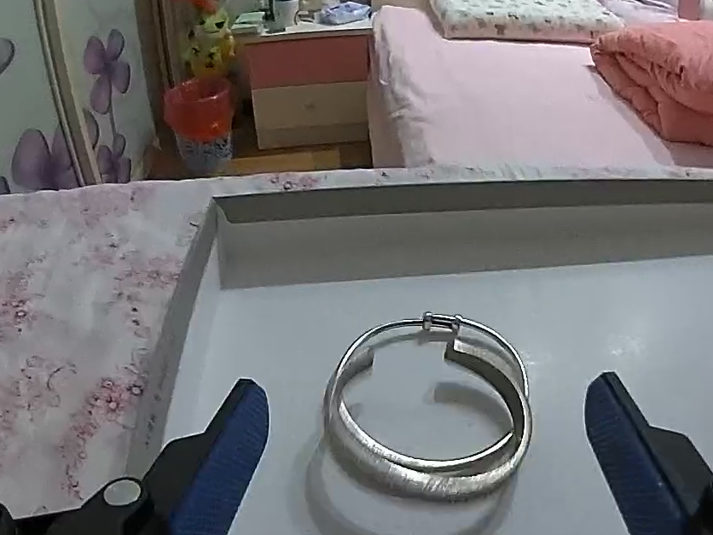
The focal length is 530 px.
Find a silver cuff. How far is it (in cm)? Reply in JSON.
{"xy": [473, 476], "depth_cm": 16.2}
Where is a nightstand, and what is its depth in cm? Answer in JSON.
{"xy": [308, 72], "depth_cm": 179.1}
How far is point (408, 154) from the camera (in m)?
1.075
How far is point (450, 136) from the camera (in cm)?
108.5
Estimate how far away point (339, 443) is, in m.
0.170
